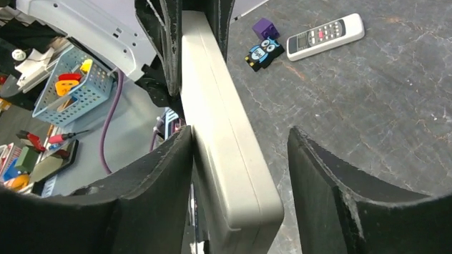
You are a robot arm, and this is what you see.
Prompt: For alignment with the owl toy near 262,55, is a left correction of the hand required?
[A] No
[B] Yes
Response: A

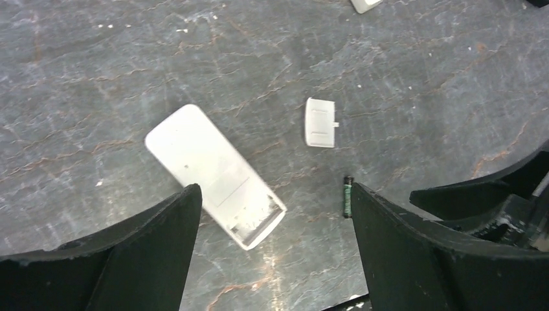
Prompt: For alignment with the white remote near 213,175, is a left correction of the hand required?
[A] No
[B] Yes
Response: B

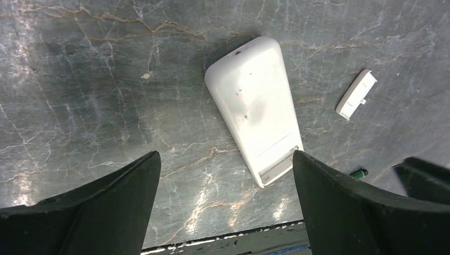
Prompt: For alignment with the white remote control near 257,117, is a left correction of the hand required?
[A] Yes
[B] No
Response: B

